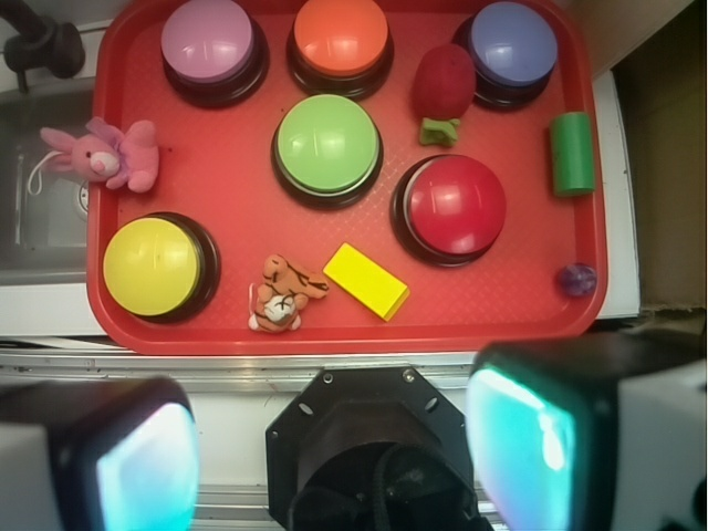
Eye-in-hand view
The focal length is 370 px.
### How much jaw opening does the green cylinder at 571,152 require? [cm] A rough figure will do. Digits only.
3

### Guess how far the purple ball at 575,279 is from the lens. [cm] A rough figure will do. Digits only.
28

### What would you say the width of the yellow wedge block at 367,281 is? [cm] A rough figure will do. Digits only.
3

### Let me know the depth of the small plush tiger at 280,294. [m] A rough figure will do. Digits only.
0.26

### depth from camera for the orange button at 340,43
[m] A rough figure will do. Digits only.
0.26

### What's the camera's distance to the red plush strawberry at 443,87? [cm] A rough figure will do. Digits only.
25

